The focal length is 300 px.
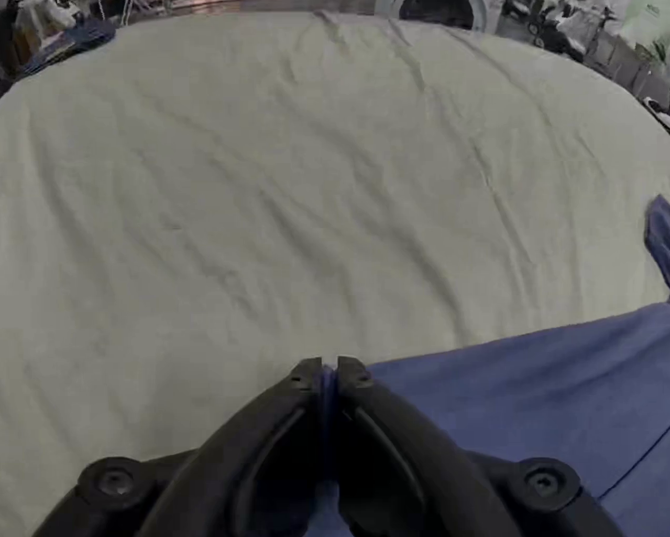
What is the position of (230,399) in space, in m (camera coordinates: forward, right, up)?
(0.151, -0.057, -0.074)

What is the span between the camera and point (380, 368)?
0.16 meters

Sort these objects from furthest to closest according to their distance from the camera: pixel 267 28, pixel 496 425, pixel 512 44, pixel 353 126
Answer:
1. pixel 512 44
2. pixel 267 28
3. pixel 353 126
4. pixel 496 425

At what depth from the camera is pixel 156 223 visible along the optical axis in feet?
0.65

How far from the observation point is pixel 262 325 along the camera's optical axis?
0.570ft

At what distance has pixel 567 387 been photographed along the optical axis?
15.7 centimetres

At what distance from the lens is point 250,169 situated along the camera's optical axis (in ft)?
0.76

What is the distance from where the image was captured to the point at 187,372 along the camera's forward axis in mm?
154

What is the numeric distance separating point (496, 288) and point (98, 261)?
29.4 cm

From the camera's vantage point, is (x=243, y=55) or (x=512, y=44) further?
(x=512, y=44)

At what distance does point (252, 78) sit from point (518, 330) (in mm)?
388

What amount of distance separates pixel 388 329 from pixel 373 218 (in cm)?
8.4

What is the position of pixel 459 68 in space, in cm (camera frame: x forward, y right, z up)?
(39.1, 21.3, 32.4)

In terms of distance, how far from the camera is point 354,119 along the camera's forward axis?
28.1cm

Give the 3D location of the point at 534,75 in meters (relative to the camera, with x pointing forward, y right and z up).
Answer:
(0.433, 0.418, 0.376)

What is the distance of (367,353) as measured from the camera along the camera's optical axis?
173mm

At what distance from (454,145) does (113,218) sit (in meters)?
0.33

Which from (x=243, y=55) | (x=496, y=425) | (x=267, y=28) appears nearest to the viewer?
(x=496, y=425)

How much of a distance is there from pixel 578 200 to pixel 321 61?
15.07 inches

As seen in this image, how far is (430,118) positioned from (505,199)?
0.13 m

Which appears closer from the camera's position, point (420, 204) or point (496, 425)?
point (496, 425)

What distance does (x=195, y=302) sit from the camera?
17.4 cm
